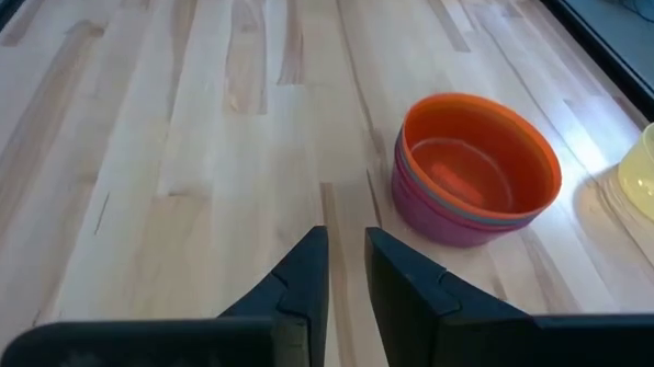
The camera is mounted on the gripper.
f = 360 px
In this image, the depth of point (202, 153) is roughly 307mm.
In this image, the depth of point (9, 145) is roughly 286mm.
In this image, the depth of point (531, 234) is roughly 304mm.
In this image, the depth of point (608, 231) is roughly 317mm.
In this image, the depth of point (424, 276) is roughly 74mm.
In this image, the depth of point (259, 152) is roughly 316mm.
